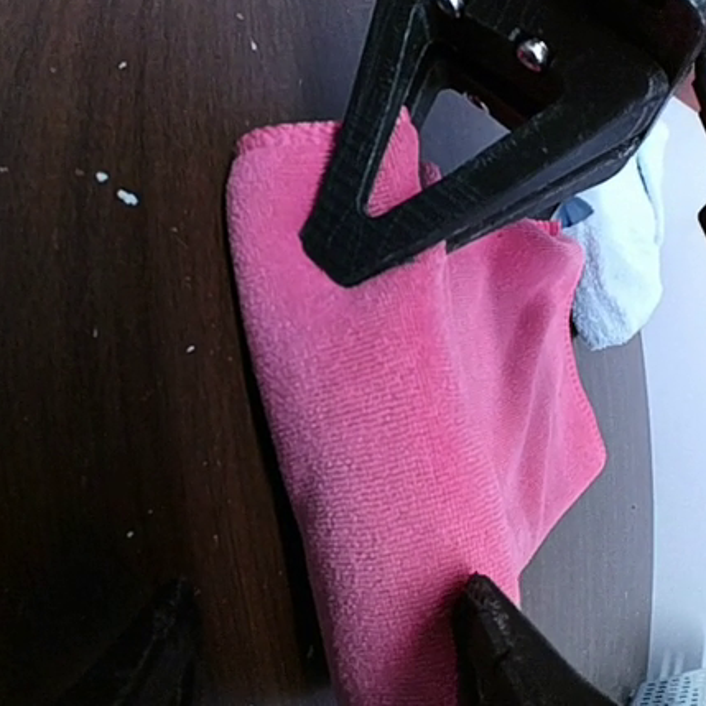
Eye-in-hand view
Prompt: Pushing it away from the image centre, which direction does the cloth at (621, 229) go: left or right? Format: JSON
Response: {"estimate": "right"}

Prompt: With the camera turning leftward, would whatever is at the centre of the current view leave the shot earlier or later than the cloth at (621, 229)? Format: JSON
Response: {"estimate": "later"}

